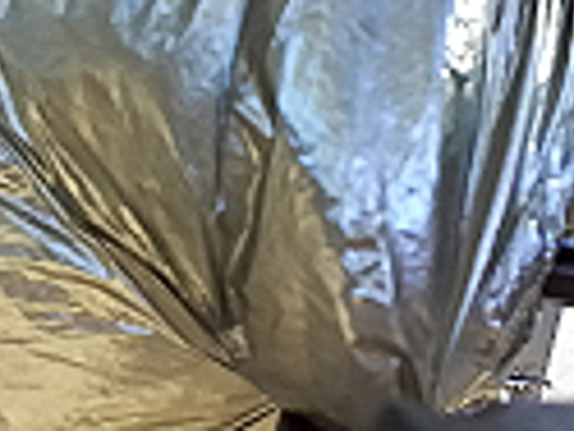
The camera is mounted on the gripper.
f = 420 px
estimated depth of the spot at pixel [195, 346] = 14 centimetres
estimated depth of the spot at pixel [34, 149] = 15 centimetres
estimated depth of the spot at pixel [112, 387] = 14 centimetres
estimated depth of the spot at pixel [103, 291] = 14 centimetres
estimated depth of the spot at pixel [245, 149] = 13 centimetres
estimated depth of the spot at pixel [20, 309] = 14 centimetres
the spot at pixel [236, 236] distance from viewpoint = 13 centimetres
